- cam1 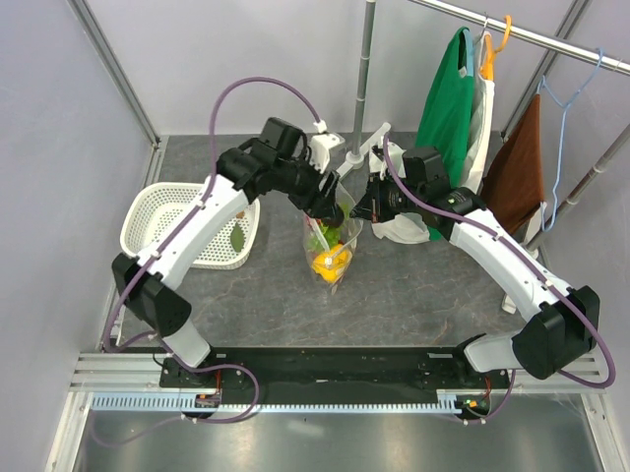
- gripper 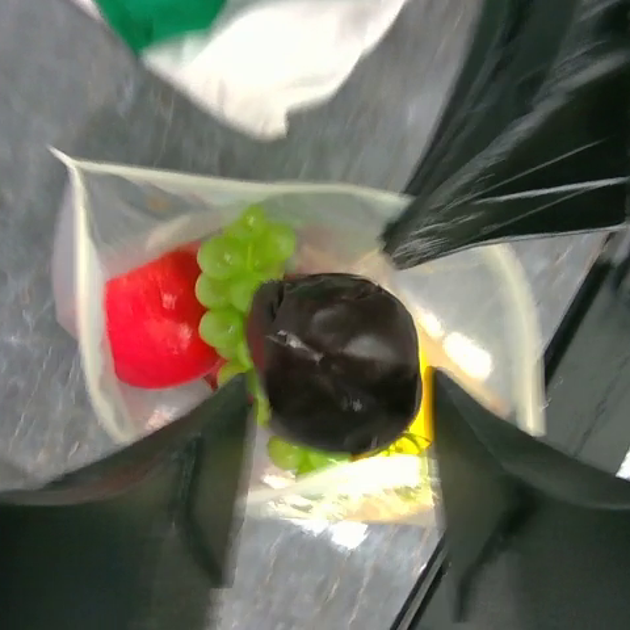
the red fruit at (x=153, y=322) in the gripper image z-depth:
22.8cm
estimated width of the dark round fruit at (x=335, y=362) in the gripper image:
4.6cm
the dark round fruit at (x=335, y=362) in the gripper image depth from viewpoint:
14.0cm
